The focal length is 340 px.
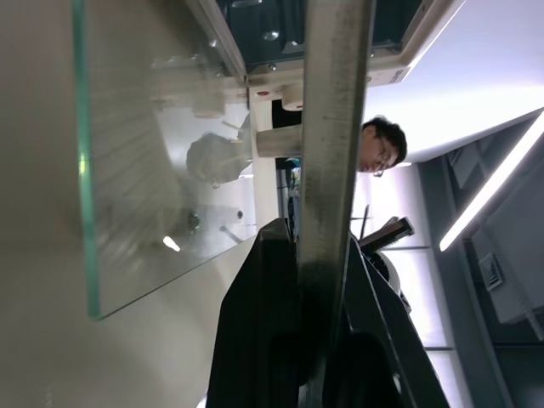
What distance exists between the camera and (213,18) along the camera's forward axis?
233 mm

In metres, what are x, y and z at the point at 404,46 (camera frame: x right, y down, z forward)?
(0.121, -0.146, 0.305)

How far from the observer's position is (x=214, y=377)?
56 mm

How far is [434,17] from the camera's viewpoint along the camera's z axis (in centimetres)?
27.8

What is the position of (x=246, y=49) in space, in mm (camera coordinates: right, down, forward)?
(-26, -153, 327)

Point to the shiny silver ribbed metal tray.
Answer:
(333, 127)

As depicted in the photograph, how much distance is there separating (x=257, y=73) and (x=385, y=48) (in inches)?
4.95

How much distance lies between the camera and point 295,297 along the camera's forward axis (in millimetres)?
63

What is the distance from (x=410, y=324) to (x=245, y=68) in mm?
323

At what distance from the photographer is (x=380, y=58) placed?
1.043 ft

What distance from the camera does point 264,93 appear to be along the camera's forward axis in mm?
385

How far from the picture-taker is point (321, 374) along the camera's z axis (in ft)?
0.210

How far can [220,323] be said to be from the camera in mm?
61
